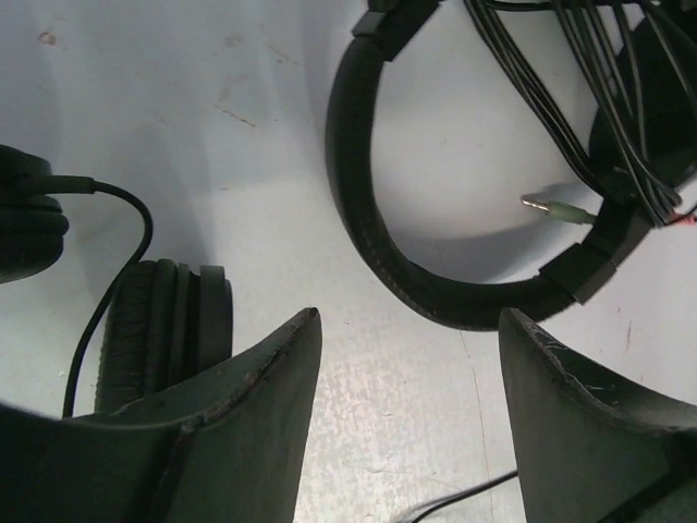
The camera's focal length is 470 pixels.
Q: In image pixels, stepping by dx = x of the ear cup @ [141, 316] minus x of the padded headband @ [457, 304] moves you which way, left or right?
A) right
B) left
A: B)
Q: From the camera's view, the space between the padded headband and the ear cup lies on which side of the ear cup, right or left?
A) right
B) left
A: A)
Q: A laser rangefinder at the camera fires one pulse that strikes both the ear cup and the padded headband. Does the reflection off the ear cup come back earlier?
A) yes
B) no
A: A)
